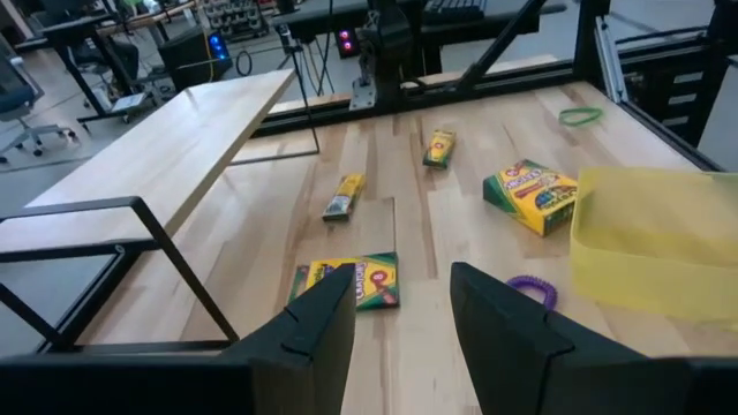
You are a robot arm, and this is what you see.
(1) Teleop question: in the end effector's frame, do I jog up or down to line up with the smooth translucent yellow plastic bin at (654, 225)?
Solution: down
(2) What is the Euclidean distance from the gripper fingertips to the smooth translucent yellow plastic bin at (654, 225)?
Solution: 0.383 m
